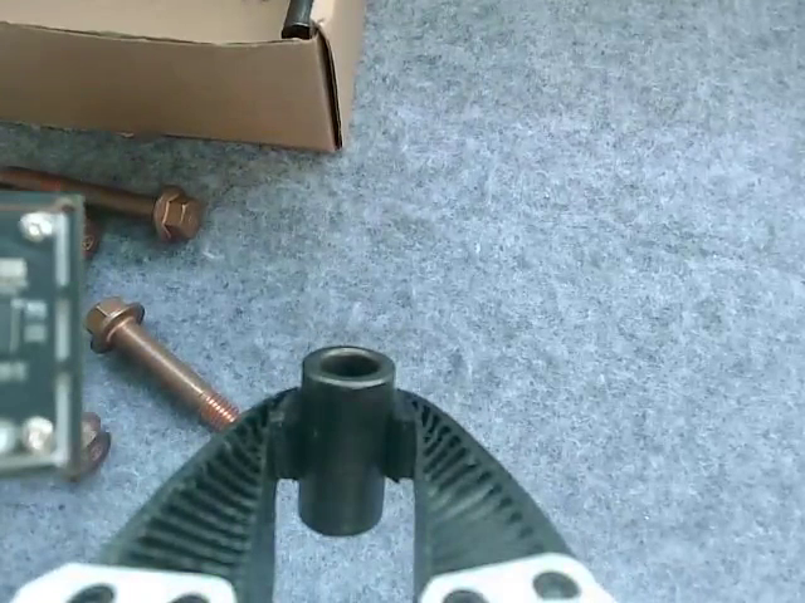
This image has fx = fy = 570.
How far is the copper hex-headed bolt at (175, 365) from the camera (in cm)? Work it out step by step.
Physical size ≈ 5.0 cm
Endpoints: (91, 310), (222, 395)
Size in the image = √((222 − 91)² + (395 − 310)²) = 156 px
Distance from the camera = focal length × physical size / size in the image = 570 × 5.0 / 156 = 18.3 cm
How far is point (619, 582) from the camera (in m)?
0.179
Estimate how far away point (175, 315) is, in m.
0.203
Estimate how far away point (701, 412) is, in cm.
19.4
